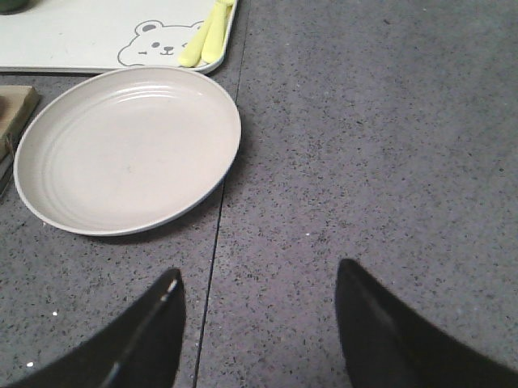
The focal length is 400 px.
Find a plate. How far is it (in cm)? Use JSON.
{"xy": [125, 153], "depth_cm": 37.4}
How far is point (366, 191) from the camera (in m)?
0.324
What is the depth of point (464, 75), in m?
0.400
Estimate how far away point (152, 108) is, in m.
0.408
